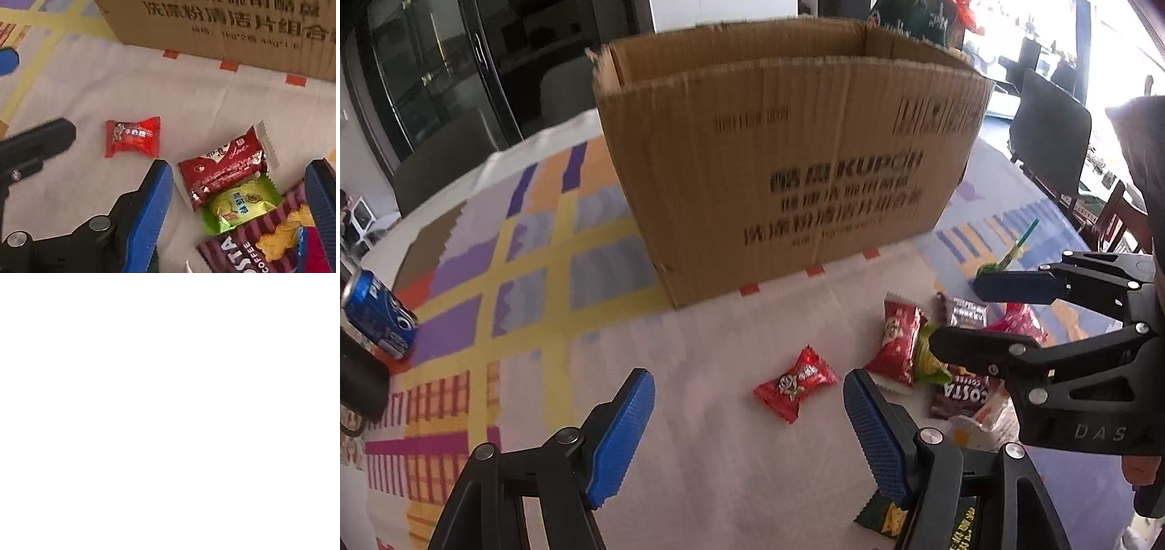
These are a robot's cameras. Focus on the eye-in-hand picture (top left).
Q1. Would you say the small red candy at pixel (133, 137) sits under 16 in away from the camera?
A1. yes

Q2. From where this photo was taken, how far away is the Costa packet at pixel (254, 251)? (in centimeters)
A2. about 15.1 cm

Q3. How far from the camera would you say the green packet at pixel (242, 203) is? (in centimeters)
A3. about 15.2 cm

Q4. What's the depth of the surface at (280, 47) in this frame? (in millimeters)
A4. about 165 mm

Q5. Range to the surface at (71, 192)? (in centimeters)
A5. about 21.3 cm

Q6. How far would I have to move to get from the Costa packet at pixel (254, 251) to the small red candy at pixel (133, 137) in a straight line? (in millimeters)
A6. about 103 mm

